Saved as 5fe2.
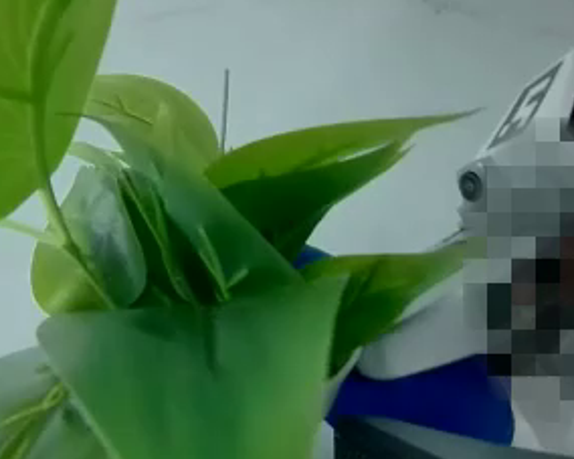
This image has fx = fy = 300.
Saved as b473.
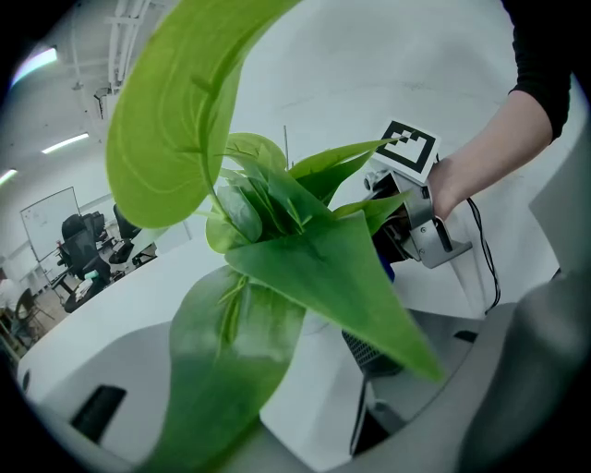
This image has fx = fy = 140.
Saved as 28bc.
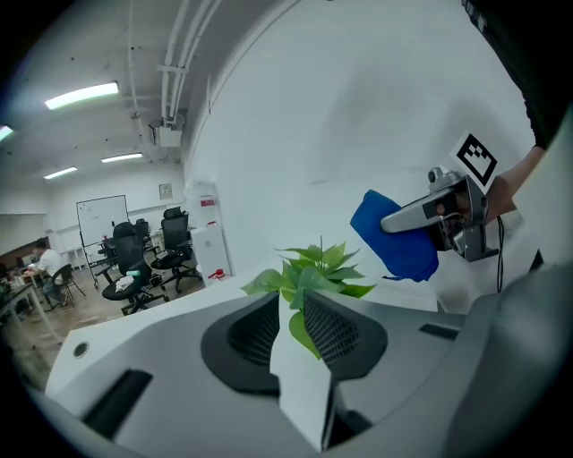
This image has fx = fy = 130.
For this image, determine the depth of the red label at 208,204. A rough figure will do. The red label at 208,204 sits about 1179 mm away.
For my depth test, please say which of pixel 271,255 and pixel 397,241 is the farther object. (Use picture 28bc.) The more distant is pixel 271,255.
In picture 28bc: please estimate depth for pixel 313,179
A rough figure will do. Approximately 441 mm.
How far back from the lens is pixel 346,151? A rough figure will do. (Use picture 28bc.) The camera is 342 mm from pixel 346,151.
